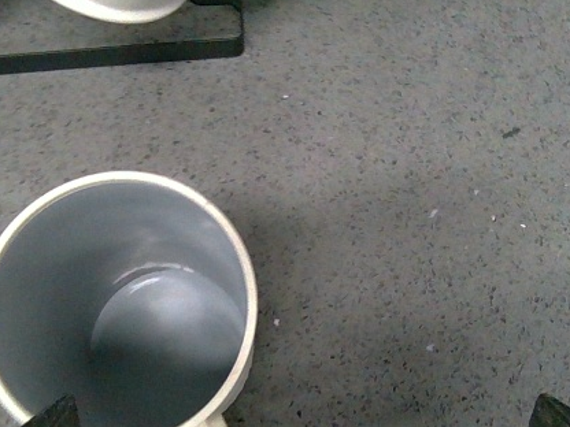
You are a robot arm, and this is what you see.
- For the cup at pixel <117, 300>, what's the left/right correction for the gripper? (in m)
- left: 0.070 m
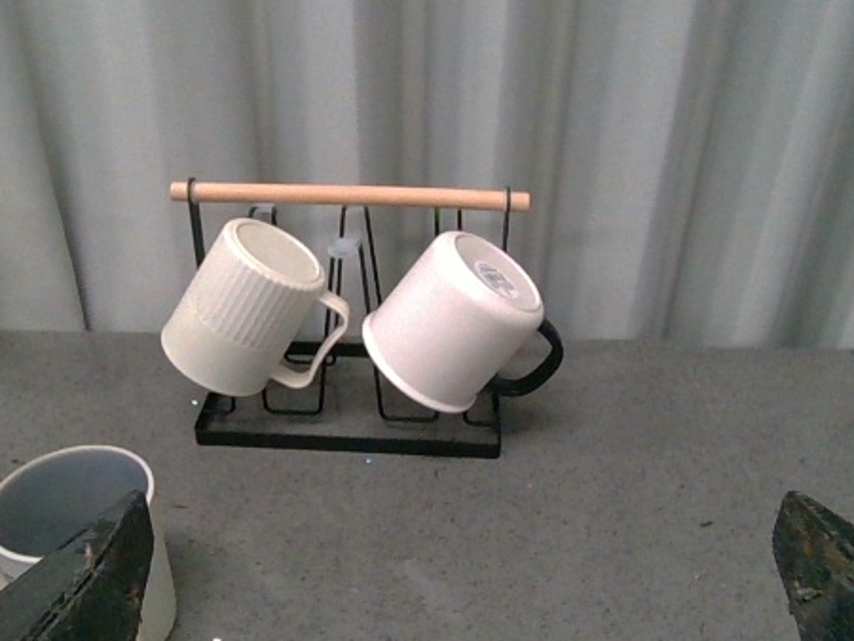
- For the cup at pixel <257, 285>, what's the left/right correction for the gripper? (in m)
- left: 0.090 m
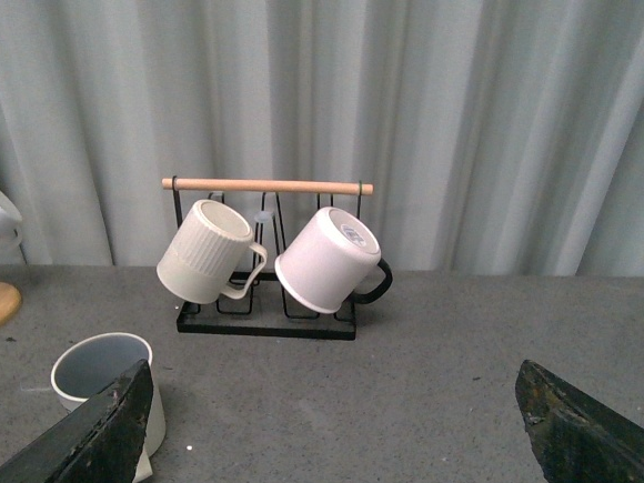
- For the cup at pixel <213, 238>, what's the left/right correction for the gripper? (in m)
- left: 0.090 m
